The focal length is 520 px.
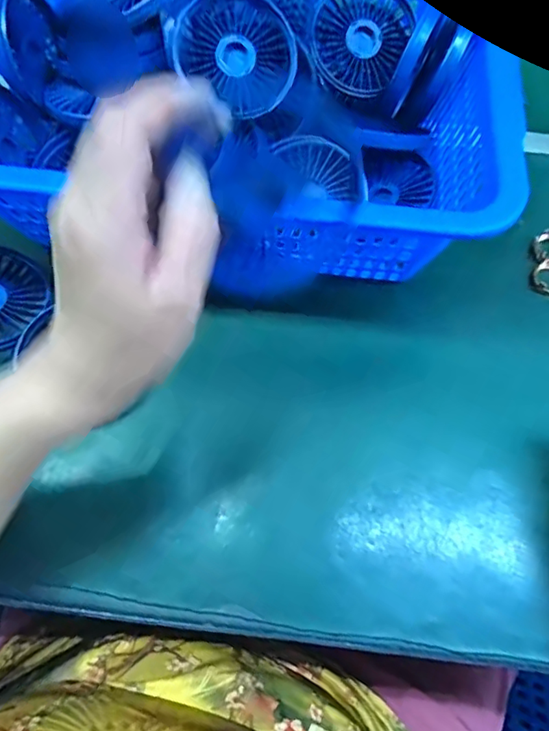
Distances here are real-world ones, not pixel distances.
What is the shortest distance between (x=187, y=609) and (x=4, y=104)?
382 mm

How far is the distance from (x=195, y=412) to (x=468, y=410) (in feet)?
0.69

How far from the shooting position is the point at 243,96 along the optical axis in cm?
40.0

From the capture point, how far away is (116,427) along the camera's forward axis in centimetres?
35.7

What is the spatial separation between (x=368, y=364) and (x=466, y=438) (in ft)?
0.31

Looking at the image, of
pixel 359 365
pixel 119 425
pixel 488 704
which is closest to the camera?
pixel 119 425

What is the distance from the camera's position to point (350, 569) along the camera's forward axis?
1.101 feet

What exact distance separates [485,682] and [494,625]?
0.746 ft

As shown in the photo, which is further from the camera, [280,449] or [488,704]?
[488,704]

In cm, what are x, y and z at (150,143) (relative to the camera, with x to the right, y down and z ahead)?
(-4.7, -8.4, 19.9)

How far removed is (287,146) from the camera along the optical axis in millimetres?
383

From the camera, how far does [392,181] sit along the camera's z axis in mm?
402

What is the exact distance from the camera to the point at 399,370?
0.42m

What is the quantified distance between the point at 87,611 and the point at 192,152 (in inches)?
10.51

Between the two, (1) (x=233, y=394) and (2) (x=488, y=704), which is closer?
(1) (x=233, y=394)

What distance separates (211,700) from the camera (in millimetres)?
312

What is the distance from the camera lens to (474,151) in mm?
345

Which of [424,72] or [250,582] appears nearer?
[250,582]

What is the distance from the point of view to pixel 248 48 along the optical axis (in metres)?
0.39

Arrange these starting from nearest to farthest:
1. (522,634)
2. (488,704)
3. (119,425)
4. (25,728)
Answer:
(25,728) → (522,634) → (119,425) → (488,704)

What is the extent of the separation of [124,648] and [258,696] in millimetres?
94

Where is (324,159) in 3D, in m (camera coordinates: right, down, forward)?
(0.037, -0.152, 0.384)

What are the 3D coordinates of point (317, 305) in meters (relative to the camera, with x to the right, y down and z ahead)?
(0.035, -0.048, 0.416)
